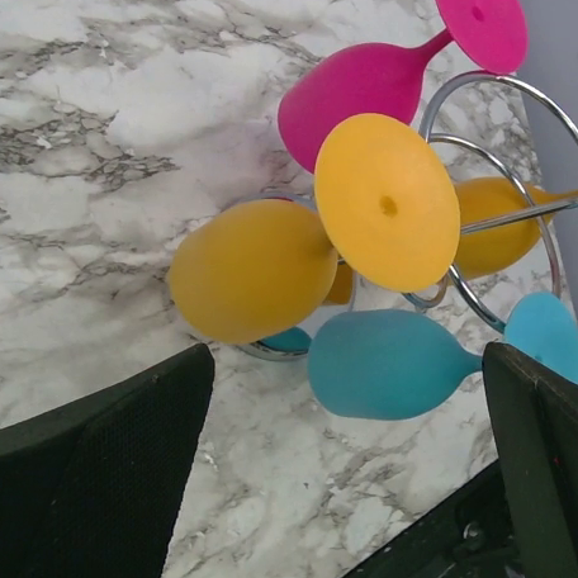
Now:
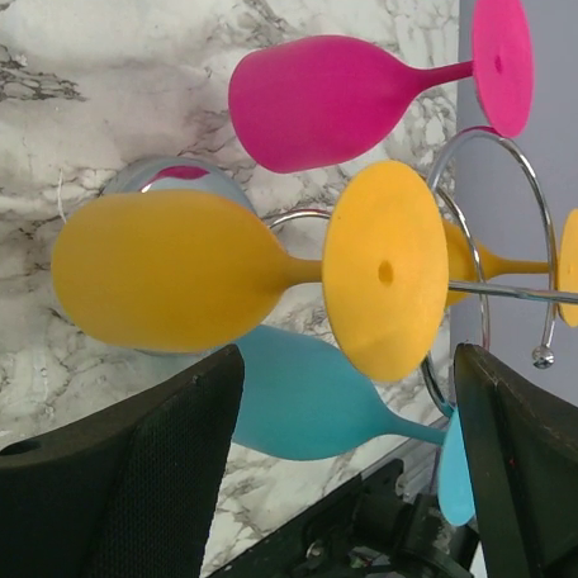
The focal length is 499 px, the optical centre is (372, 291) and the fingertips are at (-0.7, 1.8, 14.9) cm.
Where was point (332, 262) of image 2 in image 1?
[327, 207]
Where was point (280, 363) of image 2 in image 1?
[361, 334]
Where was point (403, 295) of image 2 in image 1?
[411, 222]
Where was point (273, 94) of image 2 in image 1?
[309, 113]
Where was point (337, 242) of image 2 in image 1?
[328, 186]
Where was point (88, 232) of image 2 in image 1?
[187, 254]
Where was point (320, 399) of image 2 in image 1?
[400, 355]
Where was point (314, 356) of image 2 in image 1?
[390, 322]
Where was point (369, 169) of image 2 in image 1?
[342, 123]
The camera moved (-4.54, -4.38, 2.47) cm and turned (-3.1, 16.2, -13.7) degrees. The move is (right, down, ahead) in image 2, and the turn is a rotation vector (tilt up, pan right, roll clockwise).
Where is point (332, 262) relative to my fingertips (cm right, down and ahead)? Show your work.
Match in image 1: (327, 207)
Lens distortion: small
With the camera's turn undone = (327, 207) rotated by (3.1, -16.2, 13.7) degrees = (204, 146)
Shift in x = 204 − 332 = -128 px
Pixels from centre = 204 − 372 = -168 px
Depth = (focal length × move right − pixels from centre × move ahead) ÷ shift = (499 × (-4.54) − (-168) × 2.47) ÷ (-128) = (-2265.46 − (-414.96)) ÷ (-128) = -1850.5 ÷ (-128) = 14.5 cm
Right of the camera = (x − centre x) × depth ÷ focal length = (332 − 372) × 14.5 ÷ 499 = -1.2 cm
Down from the camera = (y − centre y) × depth ÷ focal length = (262 − 291) × 14.5 ÷ 499 = -0.8 cm
Offset = (right, down, depth) − fingertips = (-1.2, -0.8, 14.5) − (-0.7, 1.8, 14.9) = (-0.5, -2.6, -0.4) cm
Is that point where the fingertips would close? no
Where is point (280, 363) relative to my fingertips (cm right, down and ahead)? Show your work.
Match in image 1: (361, 334)
Lens distortion: small
With the camera's turn undone = (361, 334) rotated by (3.1, -16.2, 13.7) degrees = (209, 287)
Shift in y = 287 − 363 = -76 px
Pixels from centre = 287 − 291 = -4 px
Depth = (focal length × move down − pixels from centre × move ahead) ÷ shift = (499 × (-4.38) − (-4) × 2.47) ÷ (-76) = (-2185.62 − (-9.88)) ÷ (-76) = -2175.74 ÷ (-76) = 28.6 cm
Right of the camera = (x − centre x) × depth ÷ focal length = (280 − 372) × 28.6 ÷ 499 = -5.3 cm
Down from the camera = (y − centre y) × depth ÷ focal length = (363 − 291) × 28.6 ÷ 499 = 4.1 cm
Offset = (right, down, depth) − fingertips = (-5.3, 4.1, 28.6) − (-0.7, 1.8, 14.9) = (-4.6, 2.3, 13.7) cm
Is that point where the fingertips would close? no
